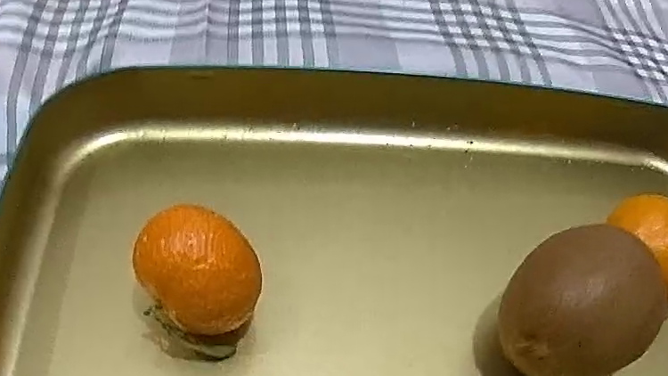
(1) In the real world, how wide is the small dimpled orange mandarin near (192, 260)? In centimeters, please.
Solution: 3.5 cm
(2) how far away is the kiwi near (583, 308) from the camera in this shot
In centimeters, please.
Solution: 19.1 cm
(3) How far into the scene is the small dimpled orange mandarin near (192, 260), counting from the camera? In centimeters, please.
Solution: 19.7 cm
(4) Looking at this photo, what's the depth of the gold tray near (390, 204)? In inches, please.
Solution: 10.4 in
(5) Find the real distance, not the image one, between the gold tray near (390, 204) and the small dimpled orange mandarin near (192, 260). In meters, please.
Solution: 0.098 m
